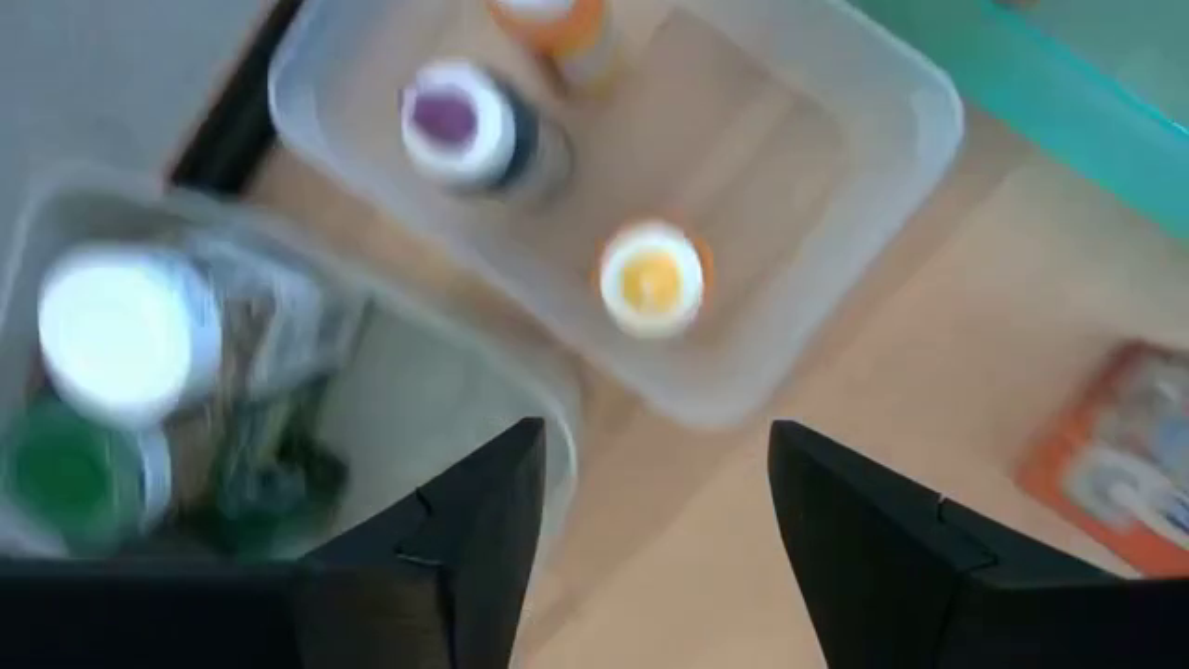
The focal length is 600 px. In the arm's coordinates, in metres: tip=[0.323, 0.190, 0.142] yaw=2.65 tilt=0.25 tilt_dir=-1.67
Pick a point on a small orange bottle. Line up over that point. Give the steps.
Small orange bottle: at (571, 39)
Where the gripper would land: (659, 343)
Offset right in the picture ≈ -0.025 m
Offset up in the picture ≈ 0.098 m
Picture right, in the arm's axes = (cos(yaw), sin(yaw)) = (cos(2.65), sin(2.65)) = (-0.882, 0.472)
Picture up, in the arm's axes = (-sin(yaw), cos(yaw)) = (-0.472, -0.882)
Move = offset right × picture right + offset up × picture up = -0.025 × (-0.882, 0.472) + 0.098 × (-0.472, -0.882) = (-0.024, -0.098) m
Target = tip + move = (0.323, 0.190) + (-0.024, -0.098) = (0.299, 0.092) m
Length of the move = √((-0.024)² + (-0.098)²) = 0.101 m
Lined up already (within 0.02 m)? 0.101 ≥ 0.02, so no
